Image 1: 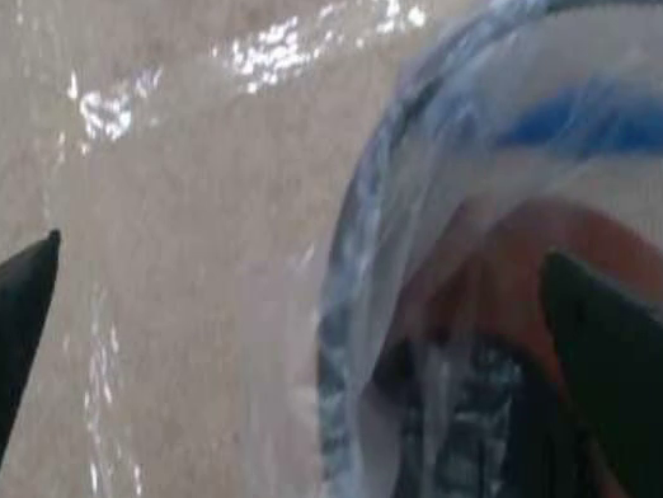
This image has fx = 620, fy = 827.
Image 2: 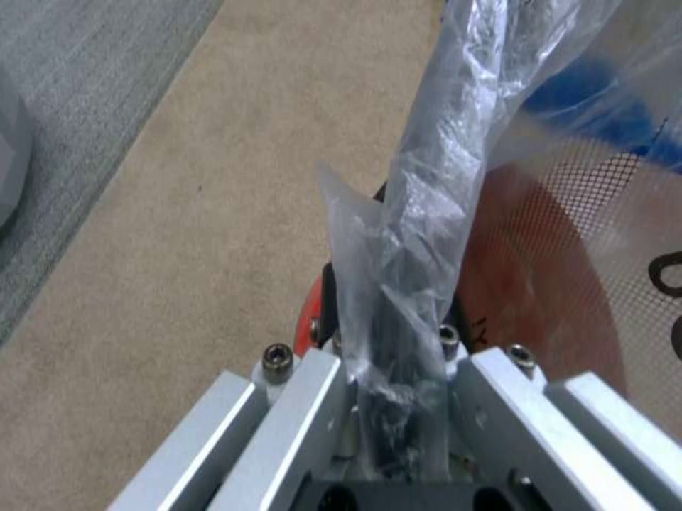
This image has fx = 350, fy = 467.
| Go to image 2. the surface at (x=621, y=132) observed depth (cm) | 16.3 |
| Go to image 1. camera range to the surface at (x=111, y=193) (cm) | 49.1 |
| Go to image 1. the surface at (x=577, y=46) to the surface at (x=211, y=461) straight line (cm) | 31.0 |
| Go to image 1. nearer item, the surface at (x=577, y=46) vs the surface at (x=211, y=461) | surface at (x=577, y=46) |
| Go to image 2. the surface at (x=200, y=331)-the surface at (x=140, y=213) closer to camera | surface at (x=200, y=331) |
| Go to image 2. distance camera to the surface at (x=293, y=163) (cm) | 61.2 |
